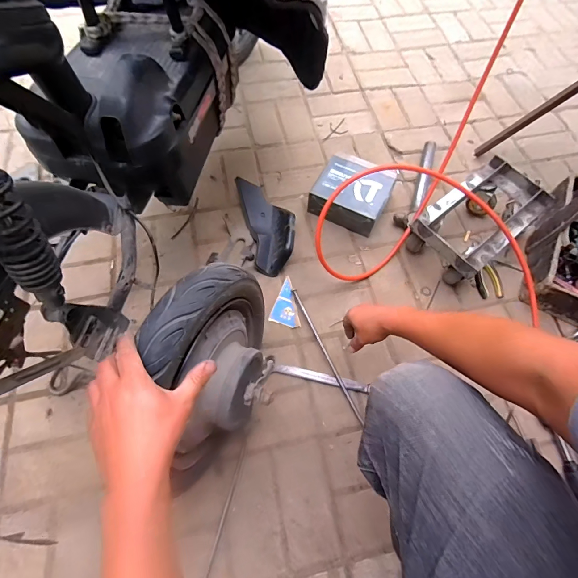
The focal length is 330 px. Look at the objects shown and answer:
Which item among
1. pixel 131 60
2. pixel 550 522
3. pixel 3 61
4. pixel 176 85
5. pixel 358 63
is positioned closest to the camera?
pixel 550 522

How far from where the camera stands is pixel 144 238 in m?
0.83

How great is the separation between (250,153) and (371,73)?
529 millimetres

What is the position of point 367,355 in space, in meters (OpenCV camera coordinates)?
(0.174, 0.147, 0.731)

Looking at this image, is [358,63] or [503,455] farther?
[358,63]

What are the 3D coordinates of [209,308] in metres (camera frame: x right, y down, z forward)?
(-0.101, 0.025, 0.419)

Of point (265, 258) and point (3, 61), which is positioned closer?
point (3, 61)

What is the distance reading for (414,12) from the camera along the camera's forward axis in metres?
1.25

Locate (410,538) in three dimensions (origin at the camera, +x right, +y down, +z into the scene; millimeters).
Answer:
(121, 250, 332)

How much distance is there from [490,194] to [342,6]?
39.22 inches

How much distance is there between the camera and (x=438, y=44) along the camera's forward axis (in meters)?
1.17

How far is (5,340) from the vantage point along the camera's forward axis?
533 millimetres

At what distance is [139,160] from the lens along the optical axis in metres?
0.53

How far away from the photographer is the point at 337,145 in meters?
0.97

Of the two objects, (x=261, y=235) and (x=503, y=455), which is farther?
(x=261, y=235)

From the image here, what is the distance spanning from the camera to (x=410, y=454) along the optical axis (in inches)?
13.92

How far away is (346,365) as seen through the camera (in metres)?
0.71

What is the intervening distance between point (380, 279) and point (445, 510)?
0.54m

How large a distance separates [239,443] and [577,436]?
536 millimetres

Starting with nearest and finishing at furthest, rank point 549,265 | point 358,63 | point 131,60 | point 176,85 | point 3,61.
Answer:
point 3,61
point 131,60
point 176,85
point 549,265
point 358,63

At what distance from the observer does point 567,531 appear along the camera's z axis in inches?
12.32

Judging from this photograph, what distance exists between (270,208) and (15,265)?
0.62 m

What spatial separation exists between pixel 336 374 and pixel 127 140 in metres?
0.56
